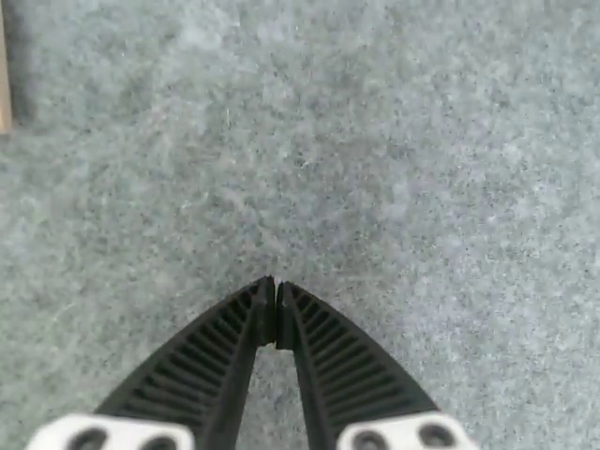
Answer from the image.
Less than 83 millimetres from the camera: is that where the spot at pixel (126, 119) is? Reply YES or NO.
NO

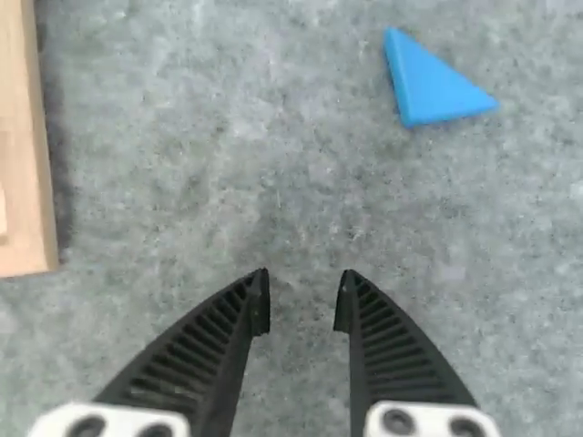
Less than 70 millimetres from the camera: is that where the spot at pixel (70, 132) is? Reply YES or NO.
NO

